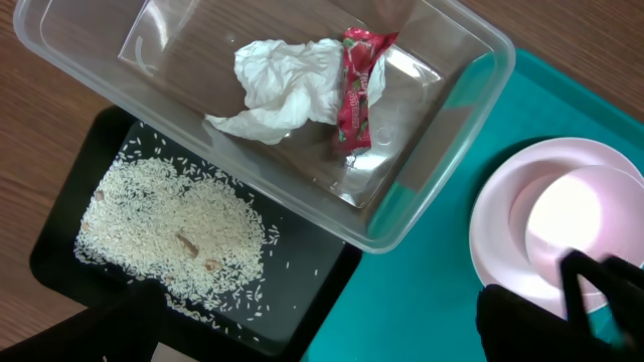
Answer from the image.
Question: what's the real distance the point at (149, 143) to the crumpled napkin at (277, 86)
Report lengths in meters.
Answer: approx. 0.145 meters

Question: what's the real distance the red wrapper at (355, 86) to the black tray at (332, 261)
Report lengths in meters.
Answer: approx. 0.181 meters

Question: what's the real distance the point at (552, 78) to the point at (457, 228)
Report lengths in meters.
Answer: approx. 0.175 meters

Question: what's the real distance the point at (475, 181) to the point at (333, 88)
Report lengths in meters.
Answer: approx. 0.177 meters

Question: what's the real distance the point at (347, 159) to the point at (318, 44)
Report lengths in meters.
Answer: approx. 0.112 meters

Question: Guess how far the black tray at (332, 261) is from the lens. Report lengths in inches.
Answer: approx. 13.6 inches

